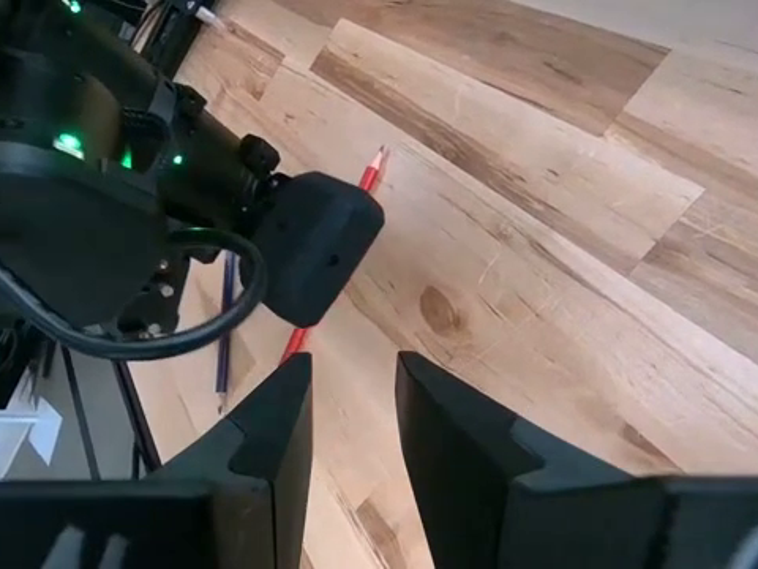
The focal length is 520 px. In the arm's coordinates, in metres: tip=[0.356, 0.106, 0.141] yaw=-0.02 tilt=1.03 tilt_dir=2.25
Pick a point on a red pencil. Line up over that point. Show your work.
Red pencil: at (373, 171)
Where the gripper would land: (607, 420)
Error right in the image ≈ -0.105 m
Error up in the image ≈ 0.160 m
Image right, in the arm's axes = (cos(yaw), sin(yaw)) = (cos(-0.02), sin(-0.02)) = (1.000, -0.020)
Image up, in the arm's axes = (-sin(yaw), cos(yaw)) = (0.020, 1.000)
Move = error right × image right + error up × image up = -0.105 × (1.000, -0.020) + 0.160 × (0.020, 1.000) = (-0.102, 0.162) m
Goal = tip + move = (0.356, 0.106) + (-0.102, 0.162) = (0.254, 0.268) m
Distance to move = √((-0.102)² + 0.162²) = 0.191 m
Lined up before the move (within 0.02 m)? 0.191 ≥ 0.02, so no
